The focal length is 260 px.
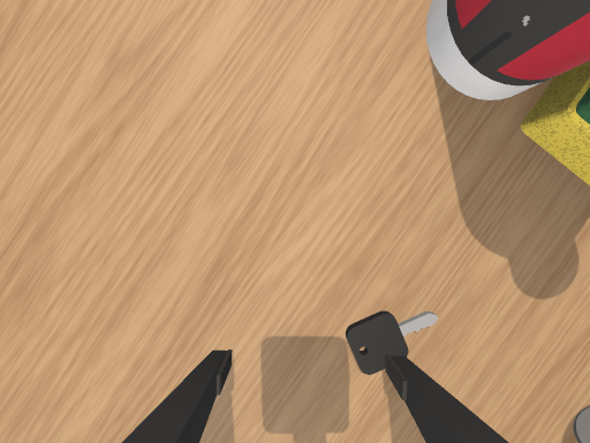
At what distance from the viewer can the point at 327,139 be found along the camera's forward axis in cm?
11.9

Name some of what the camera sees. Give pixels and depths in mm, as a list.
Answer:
- key (383, 338): 122 mm

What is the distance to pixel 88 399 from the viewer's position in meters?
0.121

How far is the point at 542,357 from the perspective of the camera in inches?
5.16

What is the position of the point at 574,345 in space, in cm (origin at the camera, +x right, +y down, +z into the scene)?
(14.0, 6.2, 13.2)

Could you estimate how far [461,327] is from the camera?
128mm

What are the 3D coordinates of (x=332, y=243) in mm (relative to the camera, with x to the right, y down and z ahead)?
(17, 10, 122)

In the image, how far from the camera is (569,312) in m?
0.130

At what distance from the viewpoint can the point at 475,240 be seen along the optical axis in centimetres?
12.5

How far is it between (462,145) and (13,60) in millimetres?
200

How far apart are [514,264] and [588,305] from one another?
0.147 feet

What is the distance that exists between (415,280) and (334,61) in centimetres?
10.7

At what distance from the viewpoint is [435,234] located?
124 mm

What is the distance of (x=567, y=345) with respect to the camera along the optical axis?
13.1 centimetres

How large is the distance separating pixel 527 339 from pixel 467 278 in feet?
0.147
